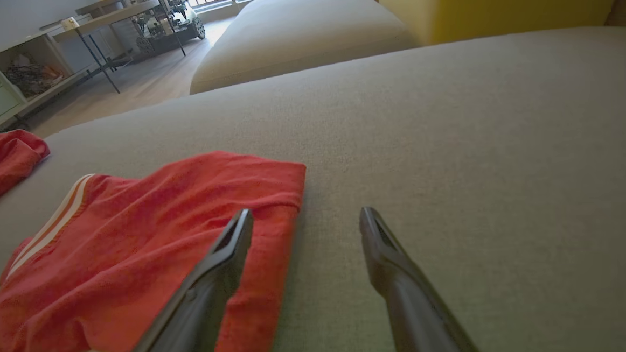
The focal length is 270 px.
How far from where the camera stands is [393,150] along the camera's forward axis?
0.214 metres

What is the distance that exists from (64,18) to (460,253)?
3.132 m

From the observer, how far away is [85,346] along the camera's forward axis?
0.412ft

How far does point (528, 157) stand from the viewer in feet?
0.612

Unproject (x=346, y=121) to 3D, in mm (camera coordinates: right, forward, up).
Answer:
(32, 256, 52)

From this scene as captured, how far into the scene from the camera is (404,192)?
0.183 metres

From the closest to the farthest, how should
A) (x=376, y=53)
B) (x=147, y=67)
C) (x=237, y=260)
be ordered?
(x=237, y=260) → (x=376, y=53) → (x=147, y=67)

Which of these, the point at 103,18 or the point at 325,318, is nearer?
the point at 325,318

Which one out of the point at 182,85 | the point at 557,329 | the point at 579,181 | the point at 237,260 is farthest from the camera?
the point at 182,85

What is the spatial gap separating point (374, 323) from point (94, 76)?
10.061 feet

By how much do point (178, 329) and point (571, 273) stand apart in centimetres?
17.5

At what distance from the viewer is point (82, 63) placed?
1926mm

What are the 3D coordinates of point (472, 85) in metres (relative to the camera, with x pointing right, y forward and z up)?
(0.157, 0.265, 0.089)

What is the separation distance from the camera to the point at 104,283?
0.437ft

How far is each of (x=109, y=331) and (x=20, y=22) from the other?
2.790 metres

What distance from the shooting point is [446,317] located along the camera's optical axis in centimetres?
6.3

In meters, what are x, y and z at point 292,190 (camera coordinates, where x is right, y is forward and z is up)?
(-0.012, 0.164, -0.009)

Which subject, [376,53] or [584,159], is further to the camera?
[376,53]

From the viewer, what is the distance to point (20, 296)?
14.7 centimetres

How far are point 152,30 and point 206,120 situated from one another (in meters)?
2.701

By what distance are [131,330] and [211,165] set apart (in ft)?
0.345

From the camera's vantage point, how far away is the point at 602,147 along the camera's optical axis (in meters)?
0.182

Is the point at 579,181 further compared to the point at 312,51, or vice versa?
the point at 312,51
